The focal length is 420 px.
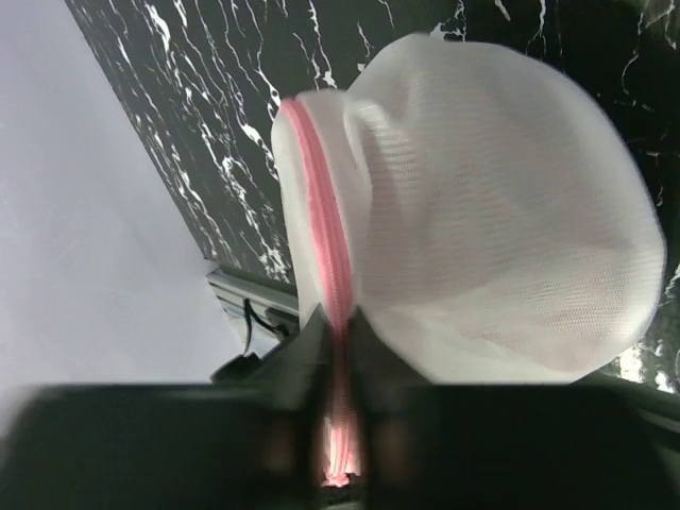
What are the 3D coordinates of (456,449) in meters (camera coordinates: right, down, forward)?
(0.009, 0.014, 0.031)

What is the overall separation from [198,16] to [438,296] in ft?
1.052

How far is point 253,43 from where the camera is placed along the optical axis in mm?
304

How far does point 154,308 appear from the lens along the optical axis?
670 mm

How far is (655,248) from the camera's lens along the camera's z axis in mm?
160

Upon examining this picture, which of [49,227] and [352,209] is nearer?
[352,209]

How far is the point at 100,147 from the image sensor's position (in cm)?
59.1

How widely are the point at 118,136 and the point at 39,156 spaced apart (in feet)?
0.337

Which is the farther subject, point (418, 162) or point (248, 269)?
point (248, 269)

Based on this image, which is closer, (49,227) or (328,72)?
(328,72)

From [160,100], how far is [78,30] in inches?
8.30

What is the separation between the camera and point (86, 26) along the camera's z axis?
51.7cm

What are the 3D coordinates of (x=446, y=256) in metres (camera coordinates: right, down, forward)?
(0.036, -0.001, 0.148)

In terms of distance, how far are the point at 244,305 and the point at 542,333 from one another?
0.532 metres

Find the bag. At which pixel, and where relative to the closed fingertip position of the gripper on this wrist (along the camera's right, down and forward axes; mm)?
(489,213), offset (54, -36, -1)

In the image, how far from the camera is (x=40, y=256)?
566mm

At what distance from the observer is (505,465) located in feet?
0.099

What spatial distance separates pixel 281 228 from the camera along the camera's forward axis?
43.1 cm

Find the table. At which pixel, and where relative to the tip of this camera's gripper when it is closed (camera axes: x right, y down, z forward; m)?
(202, 128), offset (-0.148, -0.158, 0.288)
